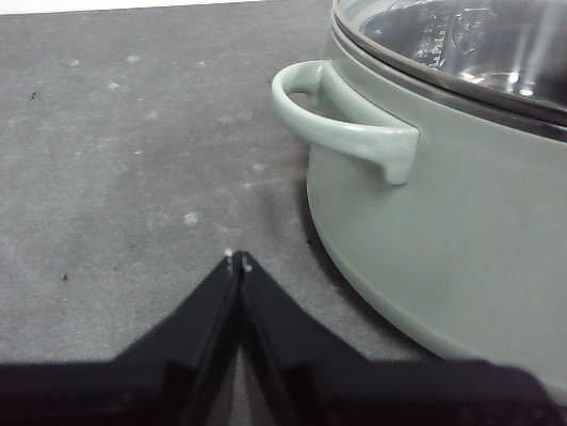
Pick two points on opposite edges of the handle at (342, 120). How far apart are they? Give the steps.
Physical size ≈ 7.1 cm
Opposite edges: (279, 72), (409, 171)
Size in the image = √((409 - 279)² + (171 - 72)²) = 163 px
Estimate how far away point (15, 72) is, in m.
0.526
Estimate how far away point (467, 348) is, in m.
0.200
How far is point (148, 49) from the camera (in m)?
0.575
